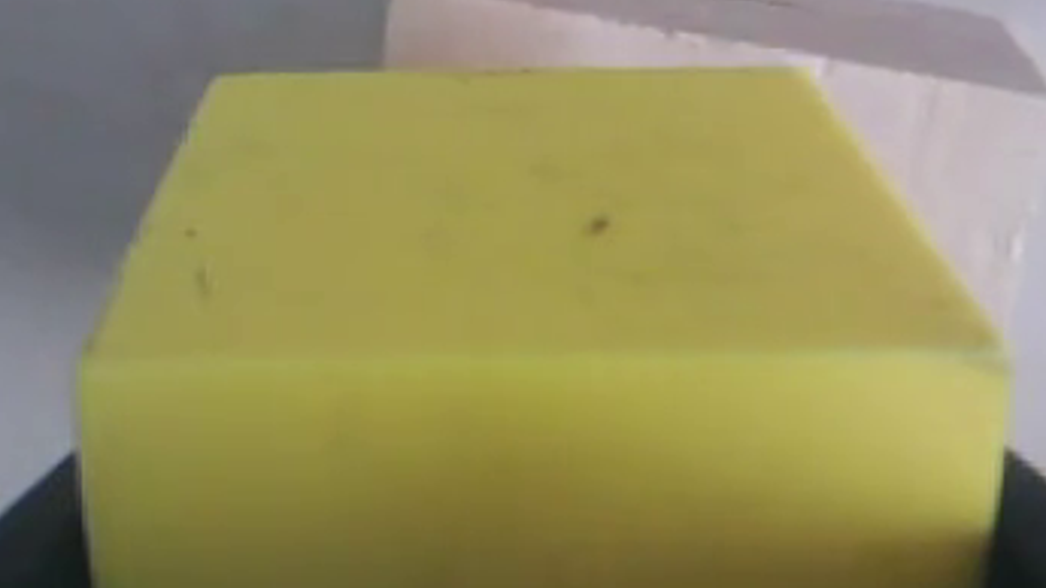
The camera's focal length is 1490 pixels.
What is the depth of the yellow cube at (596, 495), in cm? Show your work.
True span ≈ 5.5 cm
Edges: (86, 495), (995, 495)
Apparent span = 995 - 86 = 909 px
Depth = focal length * true span / apparent span = 1490 * 5.5 / 909 = 9.0 cm
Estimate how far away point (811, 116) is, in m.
0.131
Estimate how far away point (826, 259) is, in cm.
10.2
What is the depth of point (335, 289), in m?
0.096
